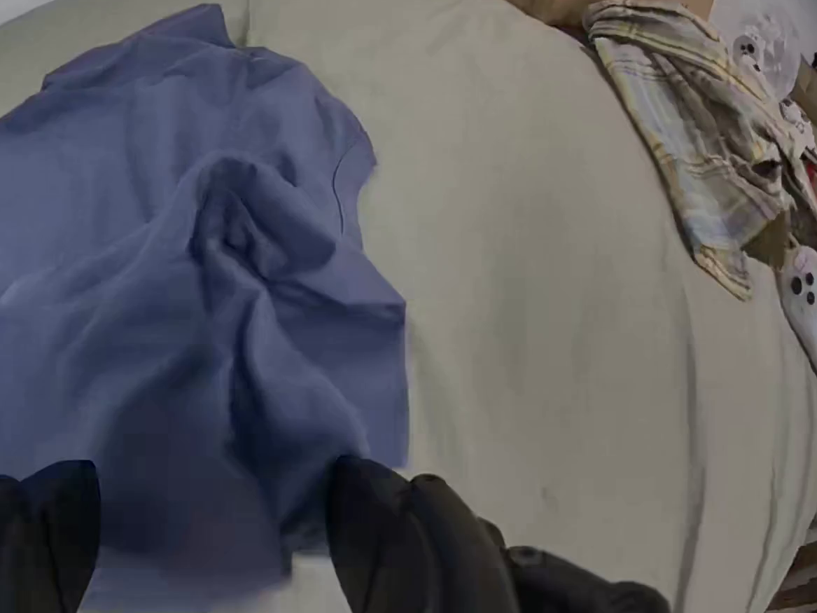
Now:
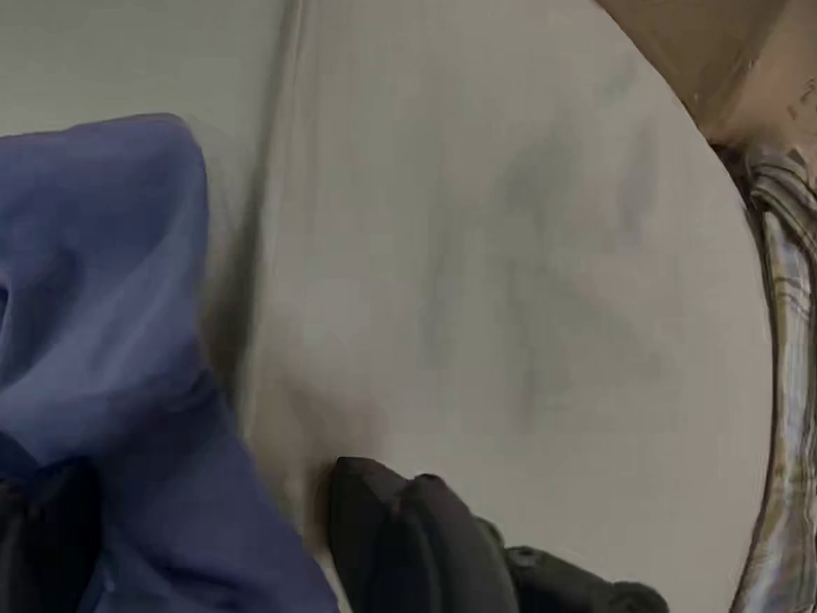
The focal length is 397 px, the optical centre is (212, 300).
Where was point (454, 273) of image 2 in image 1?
[325, 75]
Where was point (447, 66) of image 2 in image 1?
[324, 23]
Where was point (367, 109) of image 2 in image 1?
[283, 43]
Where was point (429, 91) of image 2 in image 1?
[313, 33]
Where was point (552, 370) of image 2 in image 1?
[382, 92]
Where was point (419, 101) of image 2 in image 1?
[308, 37]
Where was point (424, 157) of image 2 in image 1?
[310, 51]
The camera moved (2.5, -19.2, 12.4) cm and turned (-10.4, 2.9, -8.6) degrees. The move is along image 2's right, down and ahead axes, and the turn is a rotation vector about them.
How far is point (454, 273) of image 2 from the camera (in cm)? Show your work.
Same point in image 1: (325, 75)
Lens distortion: too large to triangulate
Estimated depth ≈ 10.9 cm
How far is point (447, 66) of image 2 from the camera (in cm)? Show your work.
Same point in image 1: (324, 23)
Lens distortion: too large to triangulate
Estimated depth ≈ 14.6 cm
